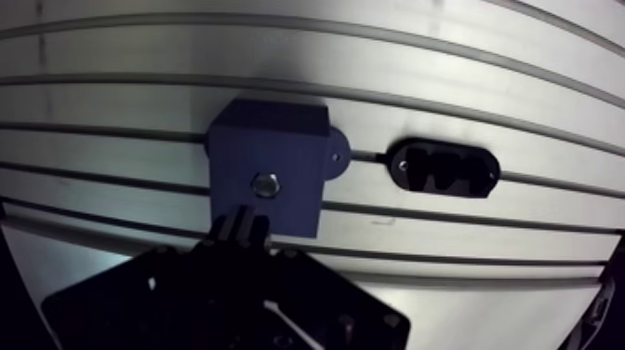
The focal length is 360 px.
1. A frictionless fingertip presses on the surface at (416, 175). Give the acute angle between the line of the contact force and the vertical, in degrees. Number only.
19
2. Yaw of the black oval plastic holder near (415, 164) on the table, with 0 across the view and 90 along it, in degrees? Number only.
0
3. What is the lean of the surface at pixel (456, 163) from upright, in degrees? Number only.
51
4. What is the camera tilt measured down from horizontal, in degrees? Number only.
64
